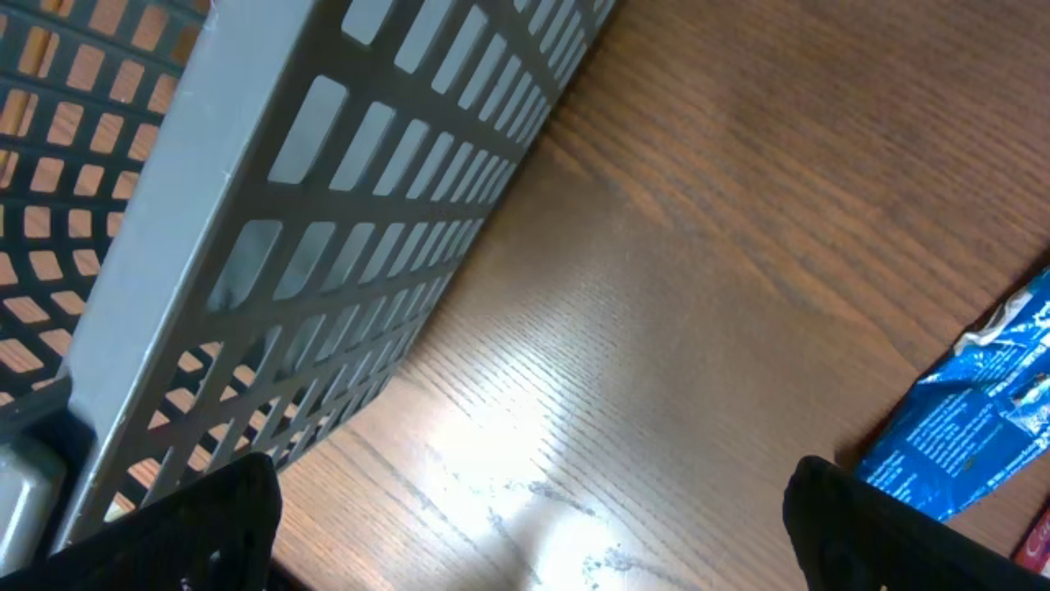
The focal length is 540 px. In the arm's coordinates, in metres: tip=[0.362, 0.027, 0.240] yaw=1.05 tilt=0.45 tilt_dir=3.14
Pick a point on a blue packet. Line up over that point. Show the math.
Blue packet: at (968, 432)
Going straight down, the gripper lands at: (618, 322)
Gap right in the image ≈ 0.184 m
Gap up in the image ≈ -0.048 m
Image right, in the arm's axes = (cos(yaw), sin(yaw)) = (cos(1.05), sin(1.05)) = (0.498, 0.867)
Image up, in the arm's axes = (-sin(yaw), cos(yaw)) = (-0.867, 0.498)
Move = gap right × image right + gap up × image up = 0.184 × (0.498, 0.867) + (-0.048) × (-0.867, 0.498) = (0.133, 0.136) m
Target = tip + move = (0.362, 0.027) + (0.133, 0.136) = (0.495, 0.163) m
Distance to move = √(0.133² + 0.136²) = 0.190 m
Lined up before moving (within 0.02 m)? 0.190 ≥ 0.02, so no
